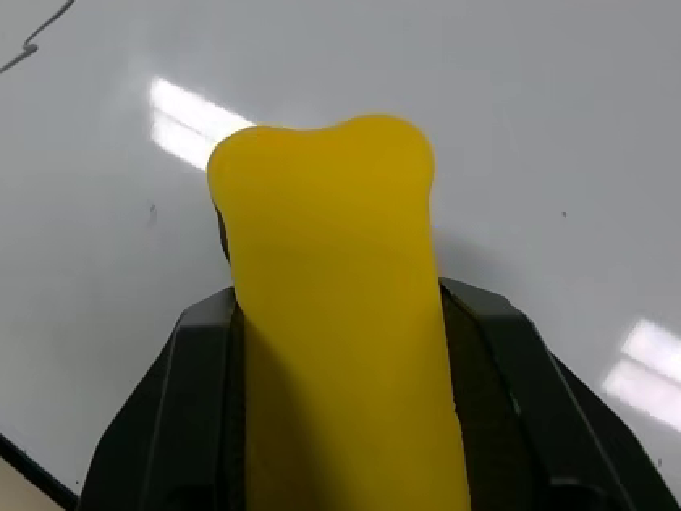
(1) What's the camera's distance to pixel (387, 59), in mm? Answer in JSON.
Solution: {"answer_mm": 160}
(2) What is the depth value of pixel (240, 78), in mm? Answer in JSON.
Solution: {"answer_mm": 166}
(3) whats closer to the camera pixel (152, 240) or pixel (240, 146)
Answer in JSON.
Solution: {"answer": "pixel (240, 146)"}
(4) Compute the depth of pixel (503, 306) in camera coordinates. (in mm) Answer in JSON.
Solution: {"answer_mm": 88}
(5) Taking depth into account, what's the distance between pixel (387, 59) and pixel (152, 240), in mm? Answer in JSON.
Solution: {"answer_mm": 75}
